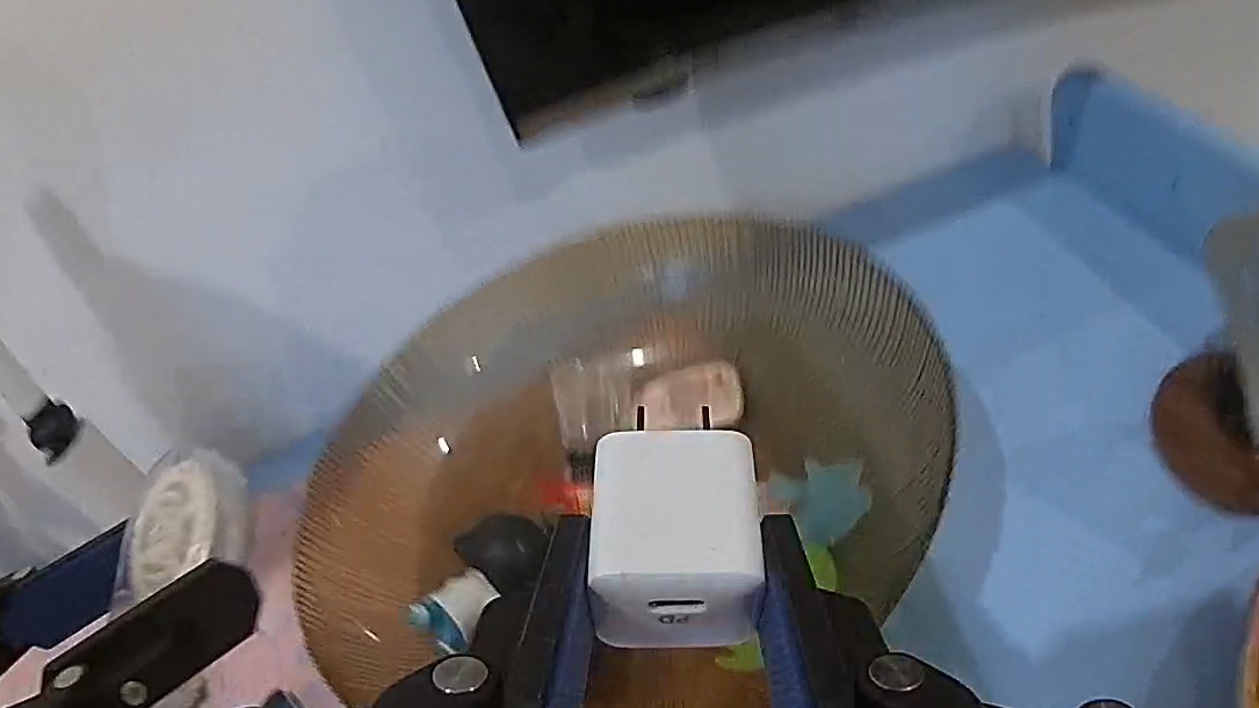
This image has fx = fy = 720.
**Question:** Before I do anything, I need to know how wide the white charger cube at (673, 549) is. Roughly is fine. Reply in plain English.
**Answer:** The white charger cube at (673, 549) has a width of 27 mm.

**Question:** Measure the white charger cube at (673, 549) for me, longest side. Roughly is fine. Reply in plain English.
**Answer:** The span of the white charger cube at (673, 549) along its longest direction is 39 mm.

**Question:** Work out how far the brown ribbed bowl at (841, 361) is from the white charger cube at (673, 549). Roughly is fine. Reply in plain English.
**Answer:** The 3D distance between the brown ribbed bowl at (841, 361) and the white charger cube at (673, 549) comes to 195 mm.

**Question:** Which is farther out, the brown ribbed bowl at (841, 361) or the white charger cube at (673, 549)? Reply in plain English.
**Answer:** Looking at the brown ribbed bowl at (841, 361) and the white charger cube at (673, 549), the one further back is the brown ribbed bowl.

